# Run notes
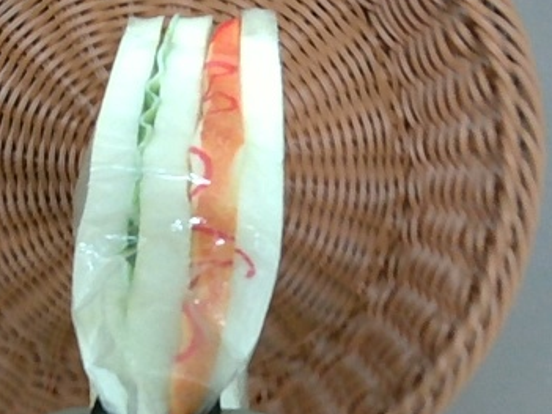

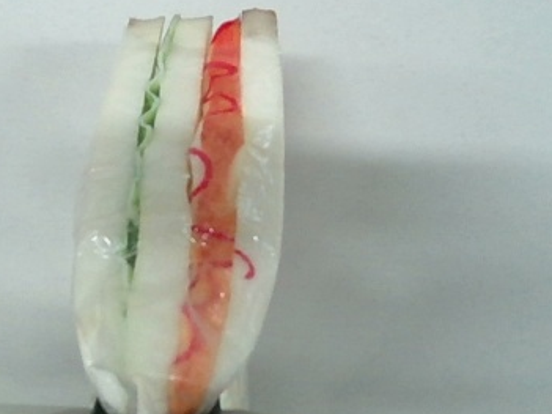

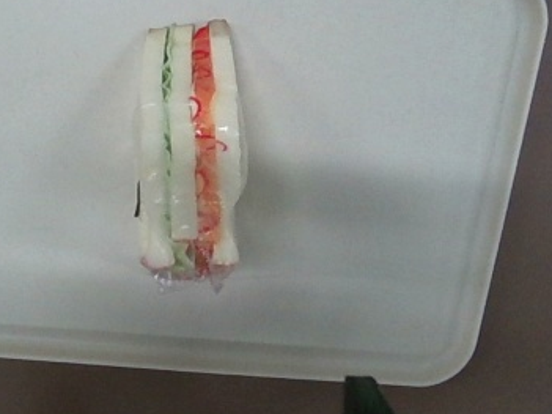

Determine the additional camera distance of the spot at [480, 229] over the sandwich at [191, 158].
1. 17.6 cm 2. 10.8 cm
2
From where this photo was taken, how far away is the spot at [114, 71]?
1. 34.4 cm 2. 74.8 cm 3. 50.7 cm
1
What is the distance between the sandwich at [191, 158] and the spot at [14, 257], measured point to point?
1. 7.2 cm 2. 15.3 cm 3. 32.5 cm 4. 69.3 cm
2
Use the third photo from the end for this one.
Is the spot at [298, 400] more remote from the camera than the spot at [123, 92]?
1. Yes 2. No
1
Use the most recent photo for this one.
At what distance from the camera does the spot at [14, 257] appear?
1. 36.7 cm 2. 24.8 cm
1
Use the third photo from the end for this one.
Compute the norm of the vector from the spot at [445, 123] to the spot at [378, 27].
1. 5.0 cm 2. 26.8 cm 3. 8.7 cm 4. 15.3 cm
1
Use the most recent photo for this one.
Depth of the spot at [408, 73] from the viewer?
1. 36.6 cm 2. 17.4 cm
1
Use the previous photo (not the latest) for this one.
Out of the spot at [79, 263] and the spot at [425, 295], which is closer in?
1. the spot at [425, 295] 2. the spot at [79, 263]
2
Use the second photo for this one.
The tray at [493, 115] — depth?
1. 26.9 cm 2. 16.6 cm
1
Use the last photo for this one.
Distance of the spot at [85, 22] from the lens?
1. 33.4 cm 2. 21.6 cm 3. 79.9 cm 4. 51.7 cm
1
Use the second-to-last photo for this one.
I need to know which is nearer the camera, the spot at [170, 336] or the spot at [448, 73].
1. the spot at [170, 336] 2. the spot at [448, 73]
1
